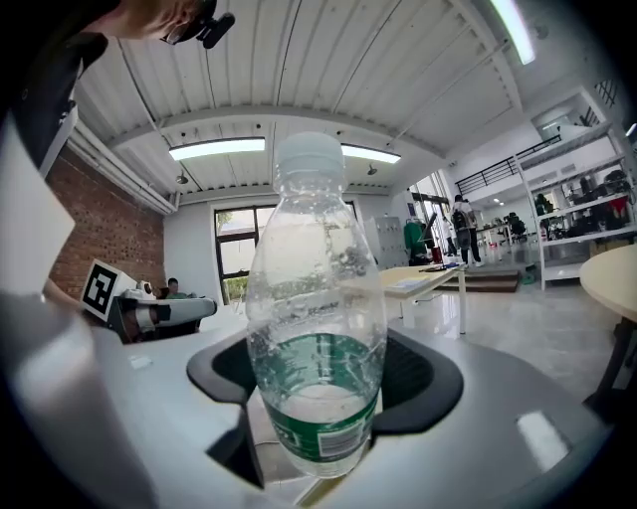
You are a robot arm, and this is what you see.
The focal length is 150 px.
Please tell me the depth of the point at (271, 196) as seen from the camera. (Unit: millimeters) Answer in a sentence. Looking through the camera, the point at (271, 196) is about 3143mm away.
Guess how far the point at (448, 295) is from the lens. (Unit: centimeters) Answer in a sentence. The estimated depth of the point at (448, 295) from the camera is 213.8cm.
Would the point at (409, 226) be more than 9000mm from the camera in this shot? no
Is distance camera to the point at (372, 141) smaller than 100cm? no
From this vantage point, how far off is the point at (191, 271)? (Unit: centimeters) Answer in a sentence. The distance from the camera to the point at (191, 271) is 248.5cm.
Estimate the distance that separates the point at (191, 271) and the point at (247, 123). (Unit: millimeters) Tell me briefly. Straight-line distance, the point at (191, 271) to the point at (247, 123): 2884mm.
